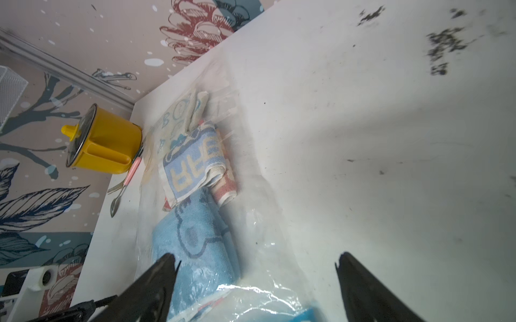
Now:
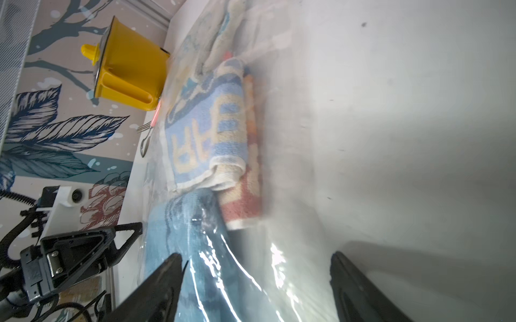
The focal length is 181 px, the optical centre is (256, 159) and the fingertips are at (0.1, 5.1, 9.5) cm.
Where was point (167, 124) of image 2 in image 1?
[165, 163]
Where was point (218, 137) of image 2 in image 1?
[209, 156]
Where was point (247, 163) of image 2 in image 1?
[226, 166]
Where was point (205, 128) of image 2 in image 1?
[197, 157]
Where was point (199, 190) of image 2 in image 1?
[200, 188]
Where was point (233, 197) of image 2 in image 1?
[221, 184]
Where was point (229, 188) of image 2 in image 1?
[218, 181]
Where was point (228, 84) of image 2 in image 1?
[209, 132]
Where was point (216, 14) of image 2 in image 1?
[191, 100]
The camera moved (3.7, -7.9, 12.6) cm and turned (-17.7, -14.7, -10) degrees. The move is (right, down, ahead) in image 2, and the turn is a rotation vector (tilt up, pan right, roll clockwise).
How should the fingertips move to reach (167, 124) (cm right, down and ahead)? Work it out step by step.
In image 1: (165, 163)
Lens distortion: small
Without the rotation = (165, 163) rotated by (17.7, 14.7, 10) degrees = (220, 96)
Shift in x = 220 - 167 = 53 px
Pixels from centre = 220 - 256 = -36 px
Depth = (focal length * move right - pixels from centre * move ahead) / shift = (181 * 3.7 - (-36) * 12.6) / 53 = (669.7 - (-453.6)) / 53 = 1123.3 / 53 = 21.2 cm
Right of the camera ~ -10.4 cm
Down from the camera ~ -3.7 cm
Offset = (right, down, depth) - fingertips = (-10.4, -3.7, 21.2) - (0.1, 5.1, 9.5) = (-10.5, -8.8, 11.7) cm
Would closing now pinch that exact spot? no
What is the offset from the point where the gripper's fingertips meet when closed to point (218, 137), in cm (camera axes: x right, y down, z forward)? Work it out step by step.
In image 1: (209, 156)
Lens distortion: small
Without the rotation = (209, 156) rotated by (17.7, 14.7, 10) degrees = (262, 95)
Shift in x = 262 - 218 = 44 px
Pixels from centre = 262 - 256 = 6 px
Depth = (focal length * move right - pixels from centre * move ahead) / shift = (181 * 3.7 - 6 * 12.6) / 44 = (669.7 - 75.6) / 44 = 594.1 / 44 = 13.5 cm
Right of the camera ~ -2.9 cm
Down from the camera ~ -1.5 cm
Offset = (right, down, depth) - fingertips = (-2.9, -1.5, 13.5) - (0.1, 5.1, 9.5) = (-3.0, -6.6, 4.0) cm
Would closing now pinch that exact spot? no
